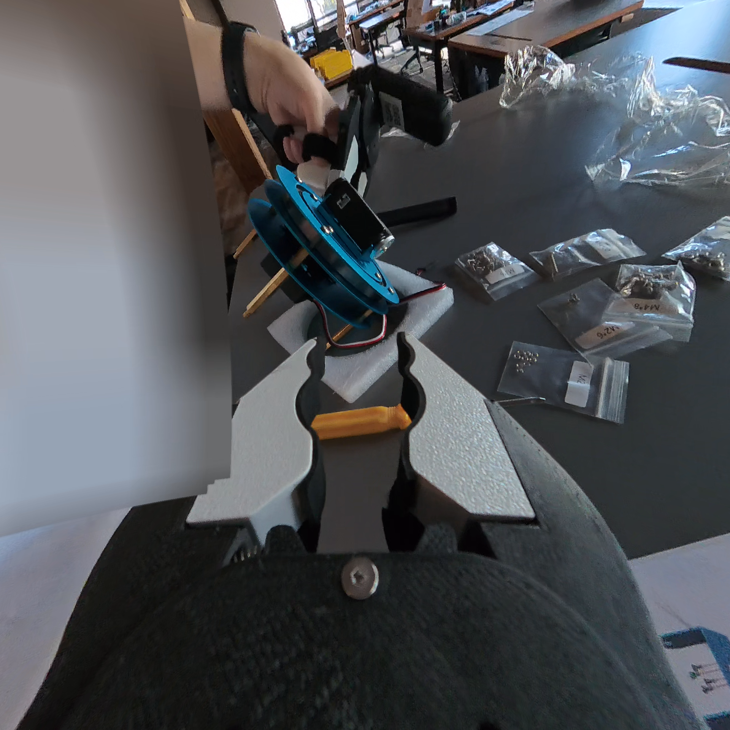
**What depth does the camera see the surface at [568, 554] at? A rough figure will do.**
57 millimetres

**What depth does the camera see the dark grey bench seen at [494, 178] at? A rough figure will do.**
336 millimetres

**What depth does the camera see the surface at [552, 17] at? A rough figure will do.**
2118 millimetres

**What depth does the camera see the surface at [304, 354] at? A rough figure will do.**
117 millimetres

**What depth does the camera see the surface at [667, 221] at? A rough figure will do.**
229 millimetres

**What depth does the camera see the surface at [276, 408] at? A rough figure will do.**
91 millimetres

